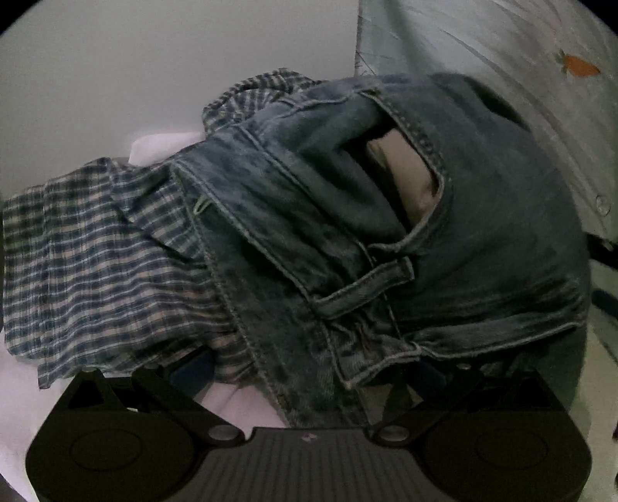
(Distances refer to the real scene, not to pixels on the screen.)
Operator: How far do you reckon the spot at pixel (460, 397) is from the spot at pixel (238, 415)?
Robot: 112 mm
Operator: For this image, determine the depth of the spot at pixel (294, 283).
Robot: 145 mm
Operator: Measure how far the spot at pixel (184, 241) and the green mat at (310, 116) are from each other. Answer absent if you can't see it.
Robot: absent
